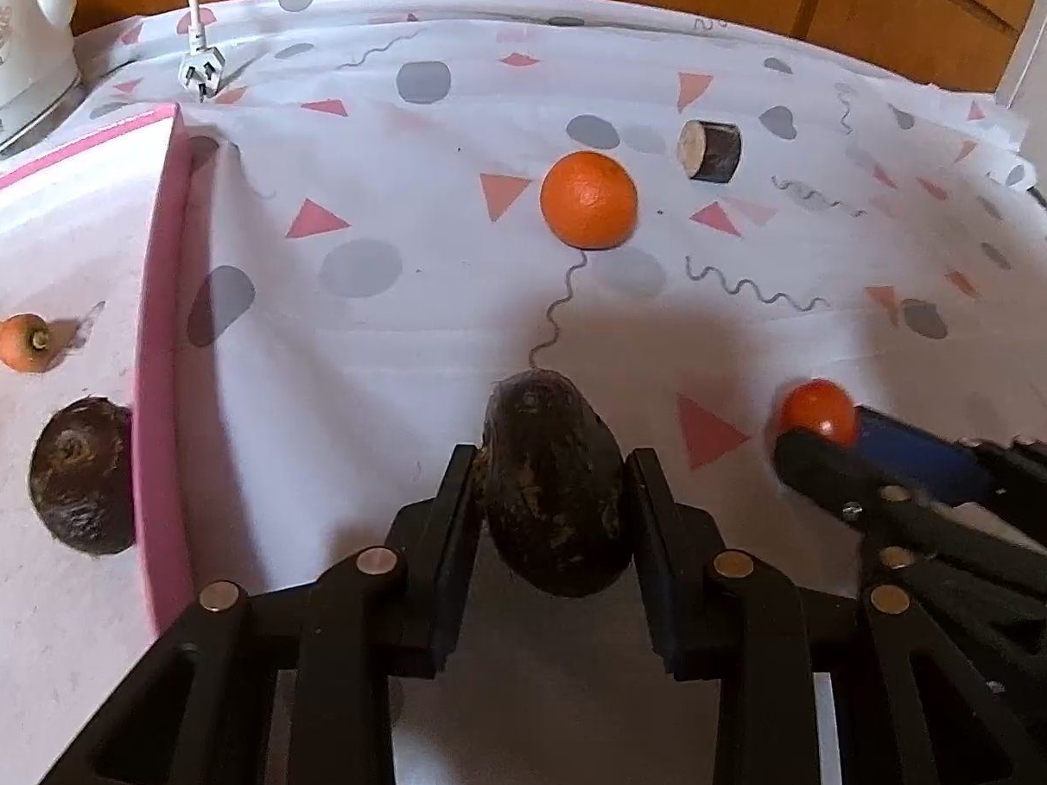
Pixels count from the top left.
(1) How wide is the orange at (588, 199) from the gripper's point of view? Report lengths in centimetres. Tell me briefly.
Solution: The true width of the orange at (588, 199) is 3.9 centimetres.
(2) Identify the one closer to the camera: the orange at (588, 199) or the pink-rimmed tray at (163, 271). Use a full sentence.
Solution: Comparing the orange at (588, 199) with the pink-rimmed tray at (163, 271), the nearer to the camera is the pink-rimmed tray.
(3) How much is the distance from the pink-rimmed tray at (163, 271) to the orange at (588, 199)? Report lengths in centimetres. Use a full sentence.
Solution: The pink-rimmed tray at (163, 271) and the orange at (588, 199) are 15.5 centimetres apart.
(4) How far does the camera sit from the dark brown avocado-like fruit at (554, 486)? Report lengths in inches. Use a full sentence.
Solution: The dark brown avocado-like fruit at (554, 486) is at a depth of 3.8 inches.
